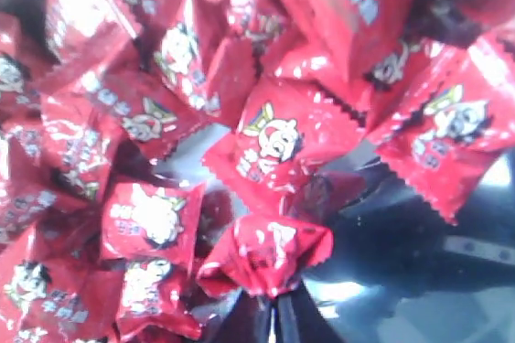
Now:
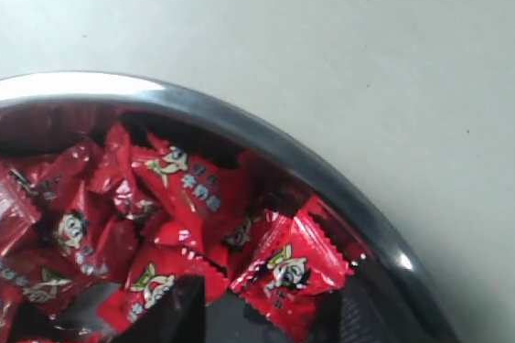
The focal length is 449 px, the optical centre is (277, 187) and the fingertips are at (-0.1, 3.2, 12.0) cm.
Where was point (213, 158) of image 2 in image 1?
out of view
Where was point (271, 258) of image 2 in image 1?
[429, 103]
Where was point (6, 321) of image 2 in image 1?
[106, 158]
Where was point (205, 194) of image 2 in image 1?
out of view
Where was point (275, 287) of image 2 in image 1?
[435, 138]
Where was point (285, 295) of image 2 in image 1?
[447, 149]
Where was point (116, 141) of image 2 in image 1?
out of view
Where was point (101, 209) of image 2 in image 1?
[212, 26]
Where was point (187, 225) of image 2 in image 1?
[330, 42]
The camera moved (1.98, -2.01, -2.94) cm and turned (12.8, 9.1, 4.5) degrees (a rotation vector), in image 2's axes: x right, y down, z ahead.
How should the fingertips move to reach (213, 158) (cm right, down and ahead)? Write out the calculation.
Match in image 1: out of view, so can't triangulate
Depth ≈ 13.7 cm
Right of the camera = (x - centre x) · depth / focal length = (213 - 277) · 13.7 / 449 = -2.0 cm
Down from the camera = (y - centre y) · depth / focal length = (158 - 187) · 13.7 / 449 = -0.9 cm
From the fingertips = (right, down, depth) - fingertips = (-2.0, -0.9, 13.7) - (-0.1, 3.2, 12.0) = (-1.9, -4.1, 1.7) cm
Between the fingers? no
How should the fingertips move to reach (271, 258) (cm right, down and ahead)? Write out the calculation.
Match in image 1: (429, 103)
Lens distortion: small
Without the rotation = (429, 103) rotated by (-12.8, -9.1, -4.5) degrees = (348, 197)
Parallax in x = 348 - 271 = 77 px
Pixels from centre = 348 - 277 = 71 px
Depth = (focal length · move right - pixels from centre · move ahead) / parallax = (449 · 1.98 - 71 · (-2.94)) / 77 = (889.02 - (-208.74)) / 77 = 1097.76 / 77 = 14.3 cm
Right of the camera = (x - centre x) · depth / focal length = (271 - 277) · 14.3 / 449 = -0.2 cm
Down from the camera = (y - centre y) · depth / focal length = (258 - 187) · 14.3 / 449 = 2.3 cm
From the fingertips = (right, down, depth) - fingertips = (-0.2, 2.3, 14.3) - (-0.1, 3.2, 12.0) = (-0.1, -0.9, 2.3) cm
Between the fingers? no
